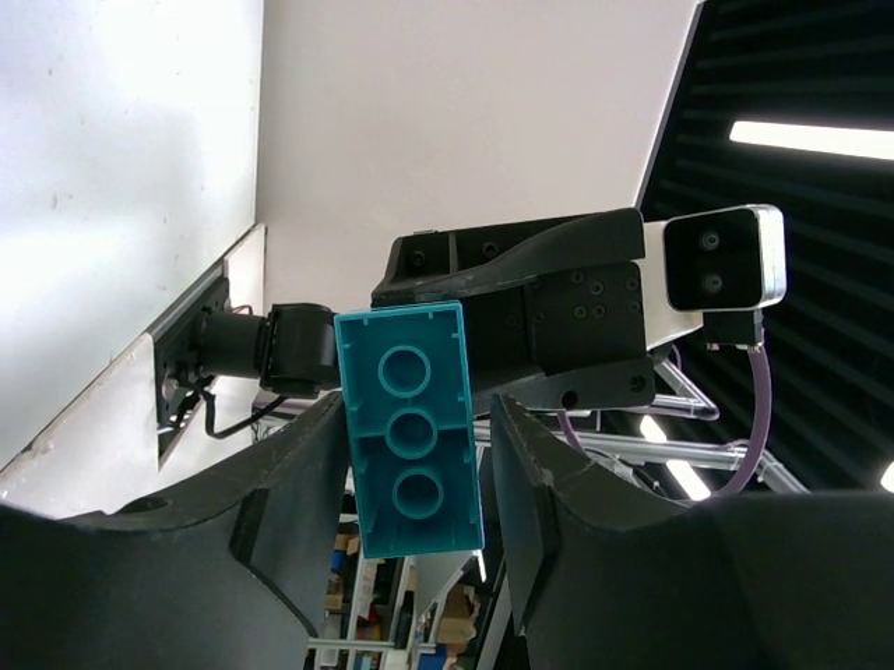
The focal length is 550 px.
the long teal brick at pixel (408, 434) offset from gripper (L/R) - 0.5 centimetres left
